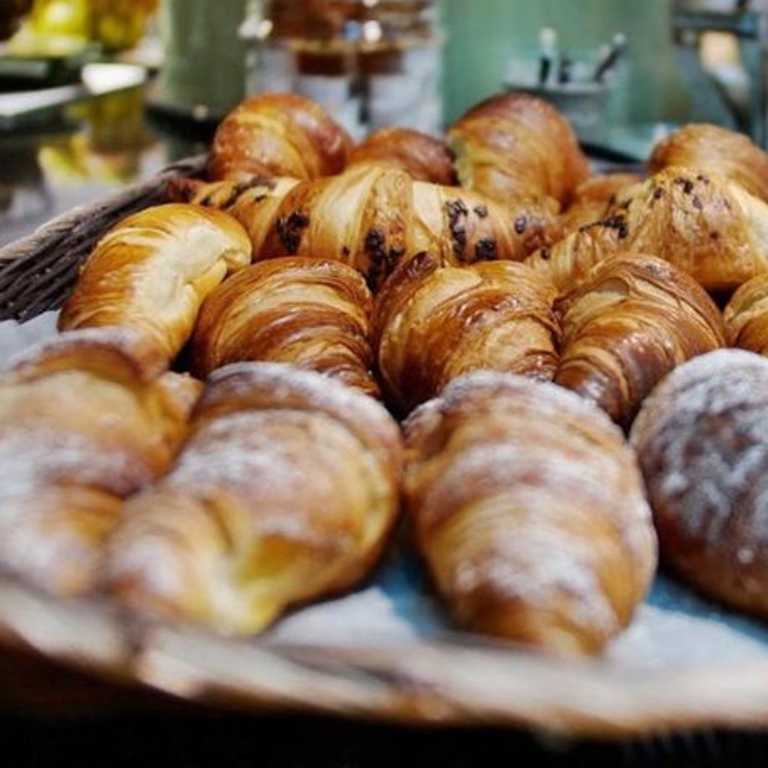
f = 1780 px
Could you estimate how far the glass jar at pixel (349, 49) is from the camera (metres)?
0.943
